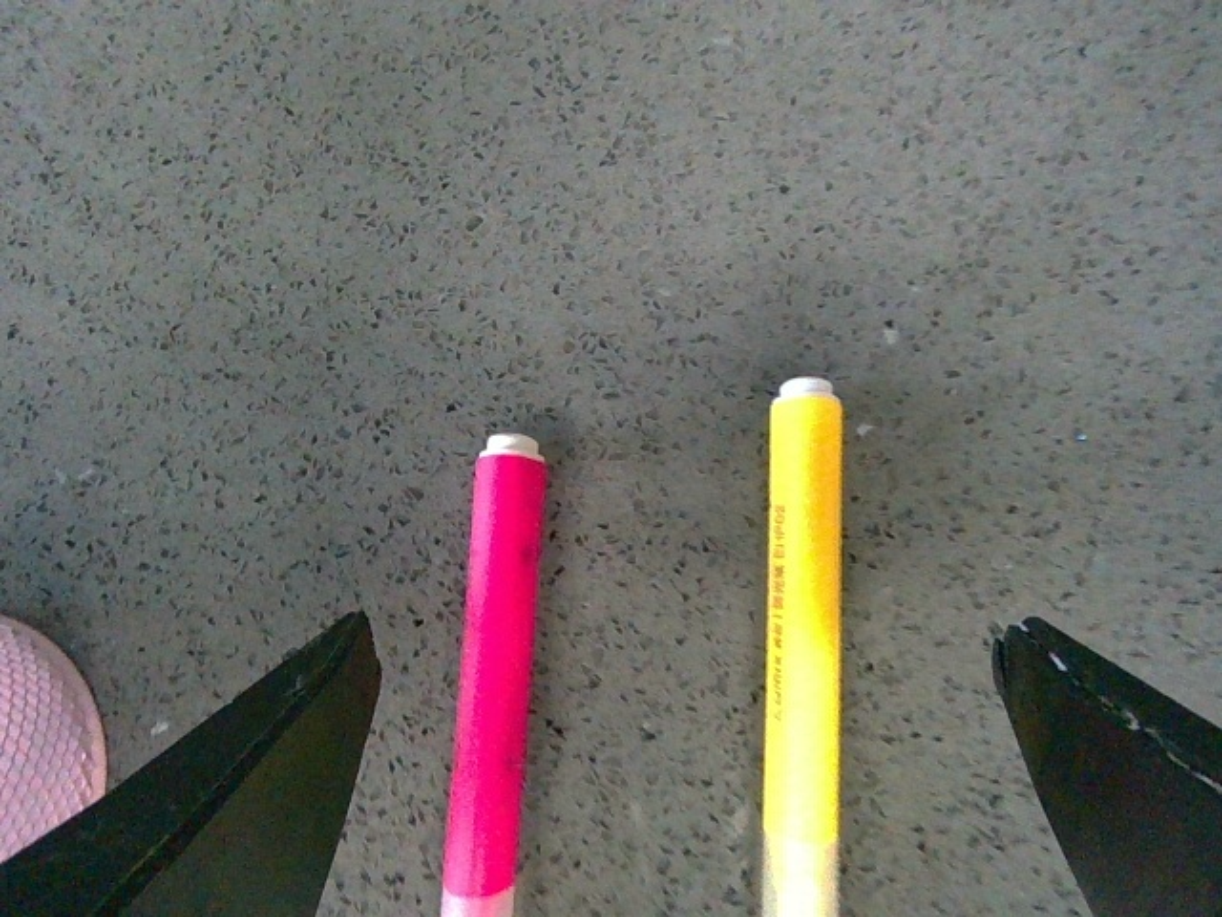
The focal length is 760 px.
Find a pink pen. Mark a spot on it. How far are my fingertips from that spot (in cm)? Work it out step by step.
Where the fingertips would meet: pixel (671, 639), depth ≈ 10.0 cm
Pink pen: pixel (510, 472), depth ≈ 16.0 cm
Ahead = object depth - fingertip depth = 16.0 - 10.0 = 6.0 cm
Right of the fingertips ≈ -2.9 cm
Down from the fingertips ≈ -2.2 cm
Total distance = √(ahead² + right² + down²) = √(6.0² + (-2.9)² + (-2.2)²) = 7.0 cm
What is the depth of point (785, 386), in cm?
15.9
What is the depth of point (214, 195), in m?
0.192
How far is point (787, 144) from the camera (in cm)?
17.8
